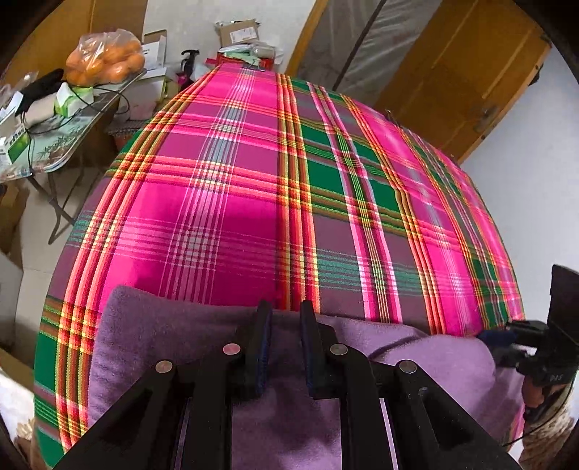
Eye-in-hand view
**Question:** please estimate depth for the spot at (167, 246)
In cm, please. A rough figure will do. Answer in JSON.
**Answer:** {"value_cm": 13}

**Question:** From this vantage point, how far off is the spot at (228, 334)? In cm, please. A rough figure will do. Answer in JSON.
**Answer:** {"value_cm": 11}

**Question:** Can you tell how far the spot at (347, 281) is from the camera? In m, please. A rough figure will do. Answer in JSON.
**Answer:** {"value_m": 0.16}

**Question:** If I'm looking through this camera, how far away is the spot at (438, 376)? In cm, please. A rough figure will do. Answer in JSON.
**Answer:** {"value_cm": 11}

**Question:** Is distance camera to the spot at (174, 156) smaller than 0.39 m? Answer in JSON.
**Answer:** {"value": true}

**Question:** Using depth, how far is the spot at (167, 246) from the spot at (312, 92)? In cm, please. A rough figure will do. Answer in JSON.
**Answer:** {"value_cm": 38}

